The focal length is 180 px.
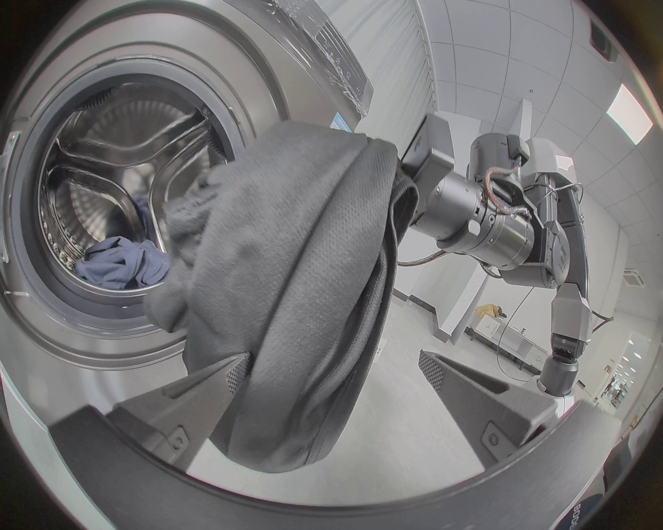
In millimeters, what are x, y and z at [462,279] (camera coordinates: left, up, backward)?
(-1347, -157, -1602)

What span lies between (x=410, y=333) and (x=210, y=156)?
1.619 meters

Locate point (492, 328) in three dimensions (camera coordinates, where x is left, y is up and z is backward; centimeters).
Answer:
(-203.0, -80.5, -170.8)

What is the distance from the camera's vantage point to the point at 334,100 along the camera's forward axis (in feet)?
0.748

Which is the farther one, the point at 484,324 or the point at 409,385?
the point at 484,324

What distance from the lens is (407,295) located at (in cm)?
227.0

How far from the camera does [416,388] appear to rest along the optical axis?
2.363 ft

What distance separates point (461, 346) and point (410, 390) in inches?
51.22

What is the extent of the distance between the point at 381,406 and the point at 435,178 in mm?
768

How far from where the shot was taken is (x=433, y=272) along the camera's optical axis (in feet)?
7.380

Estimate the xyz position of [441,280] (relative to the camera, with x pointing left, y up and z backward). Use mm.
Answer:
(-1497, -221, -2215)

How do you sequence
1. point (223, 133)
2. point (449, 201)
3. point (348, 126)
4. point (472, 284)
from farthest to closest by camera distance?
point (472, 284) > point (348, 126) > point (223, 133) > point (449, 201)

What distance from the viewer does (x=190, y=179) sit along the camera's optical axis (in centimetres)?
35.6

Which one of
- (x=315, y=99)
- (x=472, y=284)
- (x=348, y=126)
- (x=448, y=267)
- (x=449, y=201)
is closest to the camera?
(x=449, y=201)

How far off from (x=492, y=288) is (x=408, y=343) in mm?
1600

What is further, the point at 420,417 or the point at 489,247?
the point at 420,417

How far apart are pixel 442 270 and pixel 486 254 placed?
249.5cm

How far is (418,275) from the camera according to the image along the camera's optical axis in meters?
2.195

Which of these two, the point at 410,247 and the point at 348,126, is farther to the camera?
the point at 410,247

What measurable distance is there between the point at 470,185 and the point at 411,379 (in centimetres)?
98.5

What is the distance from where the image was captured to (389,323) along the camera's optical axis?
1382 millimetres

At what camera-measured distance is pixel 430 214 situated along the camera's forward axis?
0.110m

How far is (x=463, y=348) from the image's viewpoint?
4.869 ft
